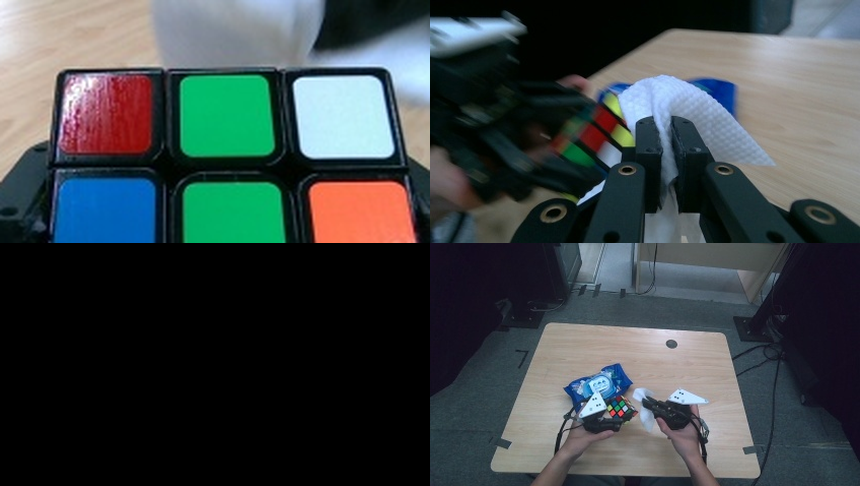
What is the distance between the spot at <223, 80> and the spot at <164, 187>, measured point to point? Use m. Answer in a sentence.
The actual distance between the spot at <223, 80> and the spot at <164, 187> is close to 0.025 m.
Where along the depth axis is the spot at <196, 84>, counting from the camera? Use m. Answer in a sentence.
The spot at <196, 84> appears at a camera distance of 0.089 m.
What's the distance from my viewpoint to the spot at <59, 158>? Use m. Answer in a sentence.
The depth of the spot at <59, 158> is 0.080 m.
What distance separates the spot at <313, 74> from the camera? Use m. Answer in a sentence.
The spot at <313, 74> sits 0.092 m from the camera.
